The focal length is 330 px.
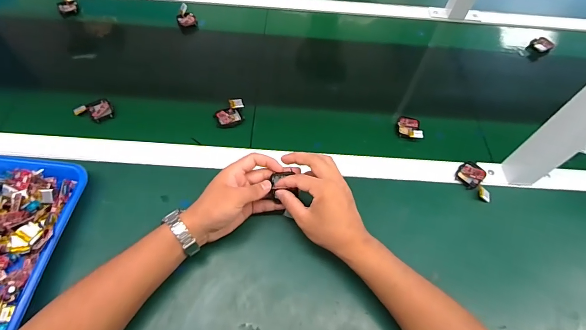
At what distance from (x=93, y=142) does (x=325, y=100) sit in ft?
2.746

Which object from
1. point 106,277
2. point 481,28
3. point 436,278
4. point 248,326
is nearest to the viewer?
point 106,277

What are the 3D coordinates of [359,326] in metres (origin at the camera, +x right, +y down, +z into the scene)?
(0.082, 0.199, 0.401)

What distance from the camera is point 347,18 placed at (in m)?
1.159

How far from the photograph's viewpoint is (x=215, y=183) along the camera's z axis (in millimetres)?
417

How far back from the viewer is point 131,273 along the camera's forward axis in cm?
36.4

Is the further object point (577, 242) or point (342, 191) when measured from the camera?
point (577, 242)

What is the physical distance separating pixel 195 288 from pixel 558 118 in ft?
1.697

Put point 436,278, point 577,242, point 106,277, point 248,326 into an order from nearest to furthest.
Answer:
point 106,277, point 248,326, point 436,278, point 577,242

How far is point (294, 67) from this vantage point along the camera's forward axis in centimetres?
124.1

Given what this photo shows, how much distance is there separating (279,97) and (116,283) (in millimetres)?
1045

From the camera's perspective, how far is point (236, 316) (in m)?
0.400

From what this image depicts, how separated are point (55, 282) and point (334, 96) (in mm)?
1058

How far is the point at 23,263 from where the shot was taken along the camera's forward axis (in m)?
0.411

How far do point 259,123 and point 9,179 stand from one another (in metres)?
0.378

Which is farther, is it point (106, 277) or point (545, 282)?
point (545, 282)

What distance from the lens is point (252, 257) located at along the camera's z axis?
0.436m

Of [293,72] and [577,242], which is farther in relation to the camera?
[293,72]

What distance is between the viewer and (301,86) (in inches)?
49.80

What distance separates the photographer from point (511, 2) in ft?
3.449

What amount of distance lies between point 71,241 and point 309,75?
3.255 feet

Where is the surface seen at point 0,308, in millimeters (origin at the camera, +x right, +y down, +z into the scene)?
(-343, 168, 382)

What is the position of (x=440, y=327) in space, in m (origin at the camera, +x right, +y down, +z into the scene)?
(0.155, 0.170, 0.342)
